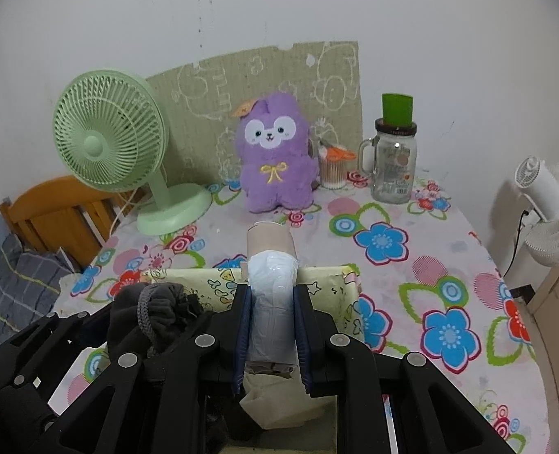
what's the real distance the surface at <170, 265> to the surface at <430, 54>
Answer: 25.0 inches
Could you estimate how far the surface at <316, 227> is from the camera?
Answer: 15.5 inches
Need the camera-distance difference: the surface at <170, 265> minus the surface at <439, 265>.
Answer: 3.1 inches
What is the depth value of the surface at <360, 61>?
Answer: 15.4 inches
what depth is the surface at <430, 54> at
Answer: 13.9 inches
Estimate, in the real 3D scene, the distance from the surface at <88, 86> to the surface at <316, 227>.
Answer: 16.2 inches
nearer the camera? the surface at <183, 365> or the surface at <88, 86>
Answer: the surface at <183, 365>
